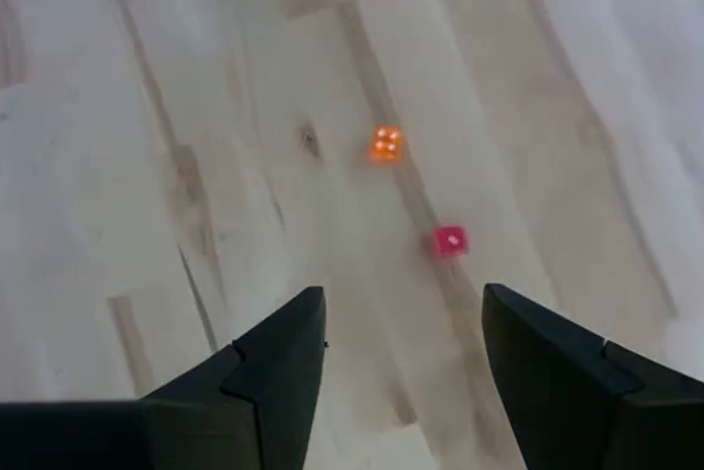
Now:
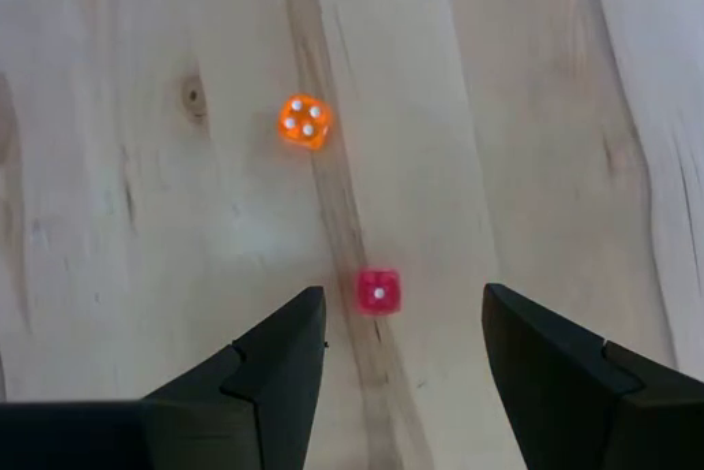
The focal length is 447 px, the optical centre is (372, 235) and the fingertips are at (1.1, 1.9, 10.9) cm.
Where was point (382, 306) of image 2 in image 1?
[457, 248]
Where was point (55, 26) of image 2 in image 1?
[216, 108]
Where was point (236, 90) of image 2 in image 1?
[336, 130]
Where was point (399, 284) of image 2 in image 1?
[464, 234]
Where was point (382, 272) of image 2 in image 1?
[451, 228]
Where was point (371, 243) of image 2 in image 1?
[440, 212]
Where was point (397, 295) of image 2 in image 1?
[465, 241]
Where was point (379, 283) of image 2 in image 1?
[452, 233]
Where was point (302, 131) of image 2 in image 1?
[387, 149]
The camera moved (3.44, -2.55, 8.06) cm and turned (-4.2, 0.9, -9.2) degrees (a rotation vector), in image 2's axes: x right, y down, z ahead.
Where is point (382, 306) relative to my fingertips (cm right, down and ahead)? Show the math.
Match in image 1: (457, 248)
Lens distortion: small
With the camera's turn undone = (457, 248) rotated by (4.2, -0.9, 9.2) degrees = (449, 228)
Disparity in y = 228 - 306 = -78 px
Pixels from centre = 228 - 235 = -7 px
Depth = (focal length * move down - pixels from centre * move ahead) / disparity = (447 * (-2.55) - (-7) * 8.06) / (-78) = (-1139.85 - (-56.42)) / (-78) = -1083.43 / (-78) = 13.9 cm
Right of the camera = (x - centre x) * depth / focal length = (382 - 372) * 13.9 / 447 = 0.3 cm
Down from the camera = (y - centre y) * depth / focal length = (306 - 235) * 13.9 / 447 = 2.2 cm
Offset = (right, down, depth) - fingertips = (0.3, 2.2, 13.9) - (1.1, 1.9, 10.9) = (-0.8, 0.3, 3.0) cm
Between the fingers? no
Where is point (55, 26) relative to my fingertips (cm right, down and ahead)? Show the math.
Match in image 1: (216, 108)
Lens distortion: small
With the camera's turn undone = (216, 108) rotated by (4.2, -0.9, 9.2) degrees = (230, 46)
Disparity in x = 230 - 55 = 175 px
Pixels from centre = 230 - 372 = -142 px
Depth = (focal length * move right - pixels from centre * move ahead) / disparity = (447 * 3.44 - (-142) * 8.06) / 175 = (1537.68 - (-1144.52)) / 175 = 2682.2 / 175 = 15.3 cm
Right of the camera ≈ -11.0 cm
Down from the camera ≈ -7.3 cm
Offset = (right, down, depth) - fingertips = (-11.0, -7.3, 15.3) - (1.1, 1.9, 10.9) = (-12.1, -9.2, 4.4) cm
Between the fingers? no
